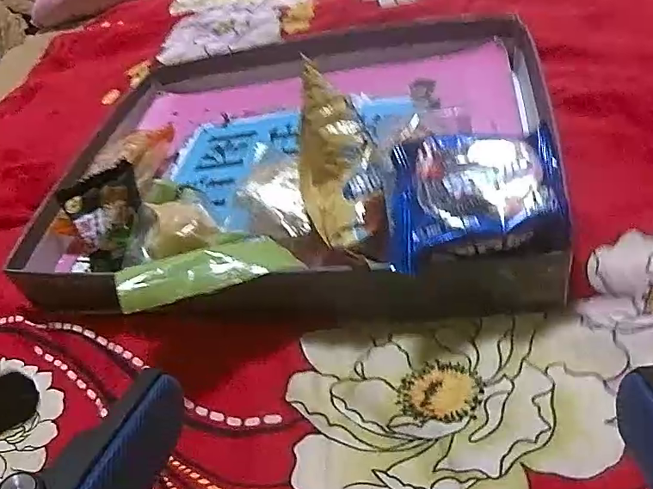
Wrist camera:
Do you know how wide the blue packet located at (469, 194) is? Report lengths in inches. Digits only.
2.7
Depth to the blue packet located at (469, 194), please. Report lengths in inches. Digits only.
7.8
